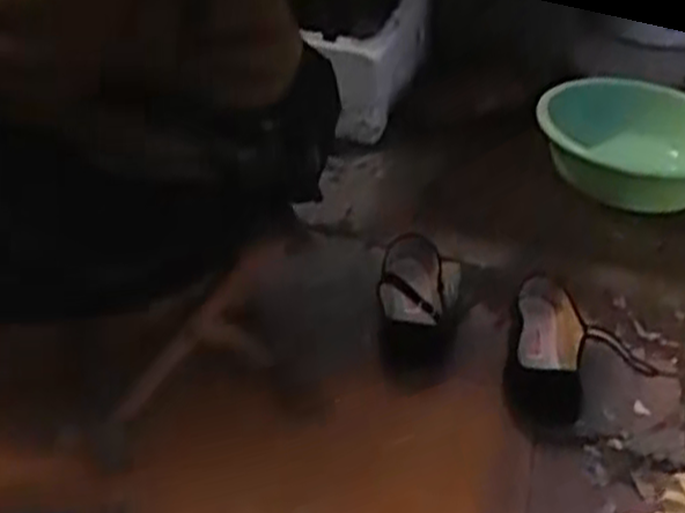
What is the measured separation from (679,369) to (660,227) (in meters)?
0.30

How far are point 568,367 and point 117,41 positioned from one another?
0.69m

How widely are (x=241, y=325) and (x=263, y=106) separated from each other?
33.2 centimetres

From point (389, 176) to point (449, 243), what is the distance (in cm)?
15.8

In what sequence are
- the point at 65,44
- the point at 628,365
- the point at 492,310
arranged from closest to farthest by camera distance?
the point at 65,44 < the point at 628,365 < the point at 492,310

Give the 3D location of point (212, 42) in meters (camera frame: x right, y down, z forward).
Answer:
(-0.099, -0.164, 0.687)

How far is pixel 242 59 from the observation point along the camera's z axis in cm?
77.1

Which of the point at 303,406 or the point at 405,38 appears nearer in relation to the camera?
the point at 303,406

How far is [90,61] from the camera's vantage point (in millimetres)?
554

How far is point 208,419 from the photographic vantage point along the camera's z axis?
964 millimetres

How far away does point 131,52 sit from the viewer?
575 millimetres

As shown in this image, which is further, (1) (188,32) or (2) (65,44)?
(1) (188,32)

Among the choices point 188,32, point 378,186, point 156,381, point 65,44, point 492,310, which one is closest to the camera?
point 65,44

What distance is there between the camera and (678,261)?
130.9cm

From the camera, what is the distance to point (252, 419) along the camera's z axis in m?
0.99

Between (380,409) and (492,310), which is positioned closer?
(380,409)

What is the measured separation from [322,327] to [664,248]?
56.0 cm

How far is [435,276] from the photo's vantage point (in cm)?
112.4

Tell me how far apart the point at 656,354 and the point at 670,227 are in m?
0.31

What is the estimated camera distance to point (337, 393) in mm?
1045

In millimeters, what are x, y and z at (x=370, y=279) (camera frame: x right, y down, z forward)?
(39, 31, 1229)

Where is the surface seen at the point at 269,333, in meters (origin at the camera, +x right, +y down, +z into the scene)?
(-0.086, 0.090, 1.050)

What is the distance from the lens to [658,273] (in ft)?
4.19
